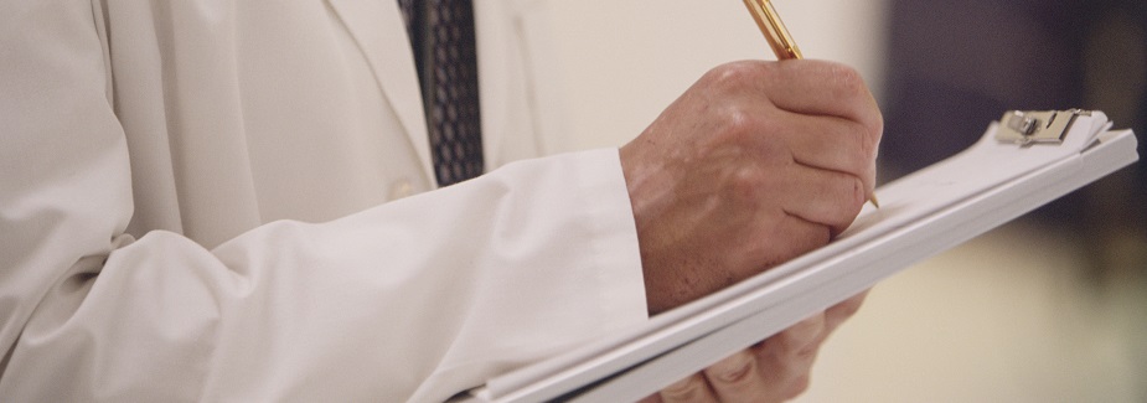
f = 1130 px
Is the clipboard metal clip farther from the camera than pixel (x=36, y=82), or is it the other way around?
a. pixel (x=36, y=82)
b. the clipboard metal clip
b.

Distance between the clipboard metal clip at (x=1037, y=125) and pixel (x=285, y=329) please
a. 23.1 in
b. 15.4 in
b.

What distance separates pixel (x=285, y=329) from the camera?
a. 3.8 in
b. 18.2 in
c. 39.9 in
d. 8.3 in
b.

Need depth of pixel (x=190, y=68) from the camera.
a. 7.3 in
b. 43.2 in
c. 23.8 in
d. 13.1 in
c.

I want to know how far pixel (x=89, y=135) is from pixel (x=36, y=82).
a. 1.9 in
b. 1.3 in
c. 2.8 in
b.

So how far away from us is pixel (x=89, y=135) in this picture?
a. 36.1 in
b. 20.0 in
b.

